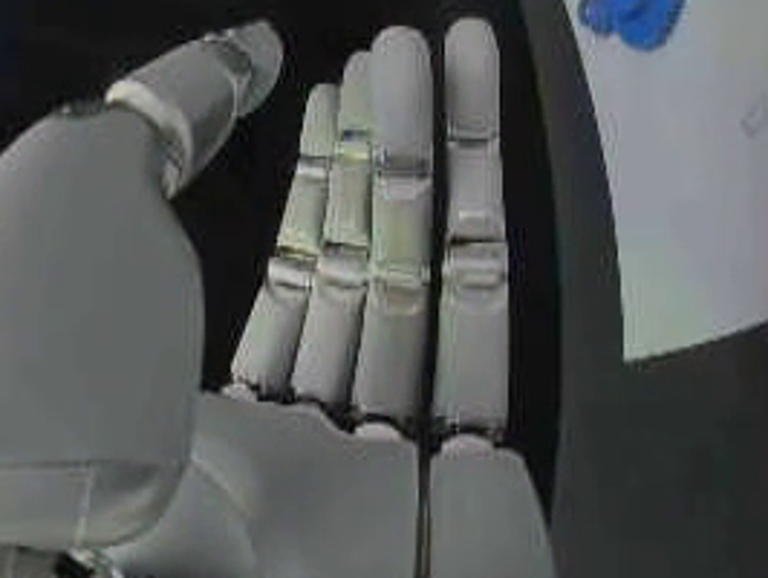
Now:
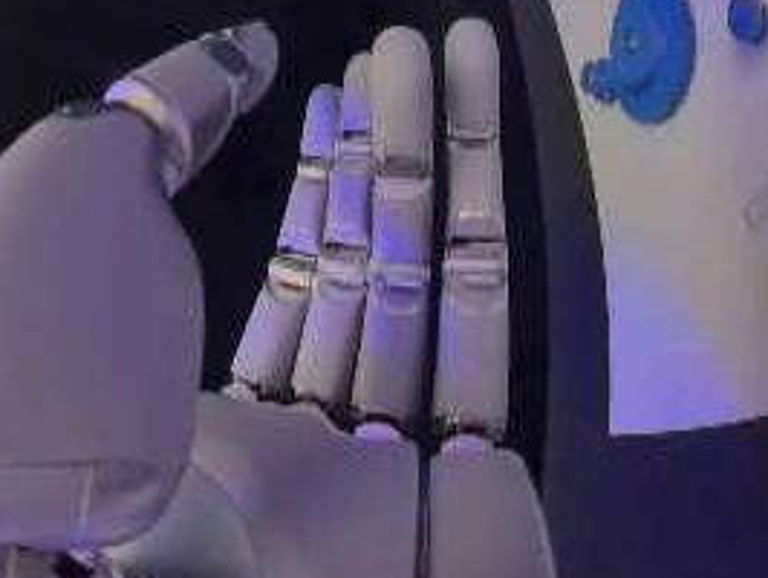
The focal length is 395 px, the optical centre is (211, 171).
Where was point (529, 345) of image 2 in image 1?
[543, 285]
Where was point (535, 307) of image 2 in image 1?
[547, 248]
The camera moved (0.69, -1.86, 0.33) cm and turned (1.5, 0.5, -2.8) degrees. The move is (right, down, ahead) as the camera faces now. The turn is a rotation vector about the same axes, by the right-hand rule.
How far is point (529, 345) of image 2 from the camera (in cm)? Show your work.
In image 1: (543, 285)
Lens distortion: too large to triangulate
Estimated depth ≈ 24.4 cm
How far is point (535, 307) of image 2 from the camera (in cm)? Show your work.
In image 1: (547, 248)
Lens distortion: too large to triangulate
Estimated depth ≈ 25.1 cm
